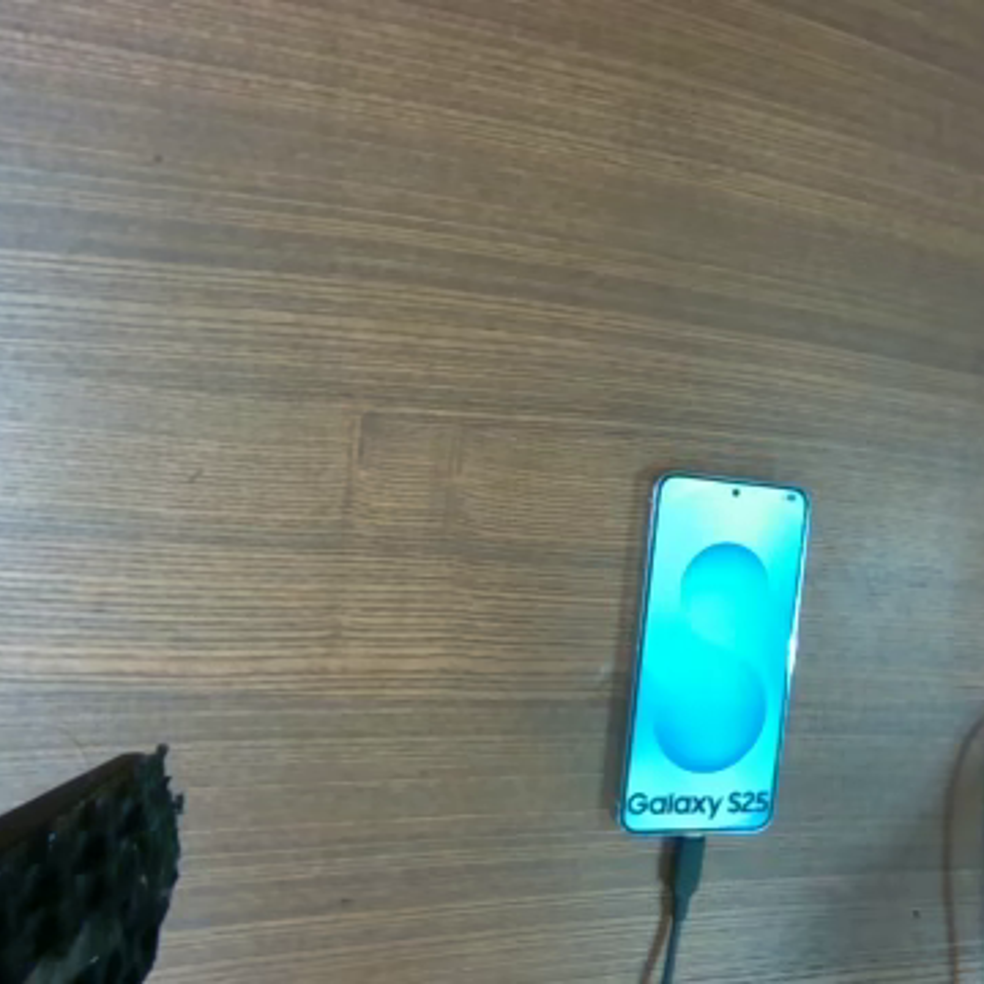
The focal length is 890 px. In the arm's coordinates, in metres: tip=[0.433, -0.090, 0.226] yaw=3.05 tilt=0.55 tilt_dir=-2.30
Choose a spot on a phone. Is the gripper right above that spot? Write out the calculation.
Phone: pixel (728, 520)
Going straight down, the gripper lands at: (375, 573)
Error right in the picture ≈ 0.140 m
Error up in the picture ≈ 0.019 m
Picture right, in the arm's axes = (cos(yaw), sin(yaw)) = (cos(3.05), sin(3.05)) = (-0.996, 0.091)
Picture up, in the arm's axes = (-sin(yaw), cos(yaw)) = (-0.091, -0.996)
Move = error right · picture right + error up · picture up = 0.140 · (-0.996, 0.091) + 0.019 · (-0.091, -0.996) = (-0.141, -0.006) m
New position = tip + move = (0.433, -0.090) + (-0.141, -0.006) = (0.292, -0.096) m
Length of the move = √((-0.141)² + (-0.006)²) = 0.141 m
Lined up (within 0.02 m)? 0.141 ≥ 0.02, so no
